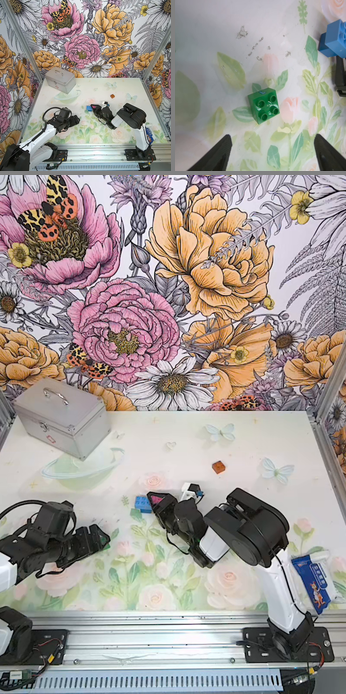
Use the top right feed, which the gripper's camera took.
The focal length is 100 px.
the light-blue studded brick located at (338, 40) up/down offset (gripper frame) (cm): up 7.7
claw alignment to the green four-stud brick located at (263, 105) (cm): left 1.2 and up 1.6
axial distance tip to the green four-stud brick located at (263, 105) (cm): 3.0
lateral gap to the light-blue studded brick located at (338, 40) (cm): right 9.7
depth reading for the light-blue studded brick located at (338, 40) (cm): 14.6
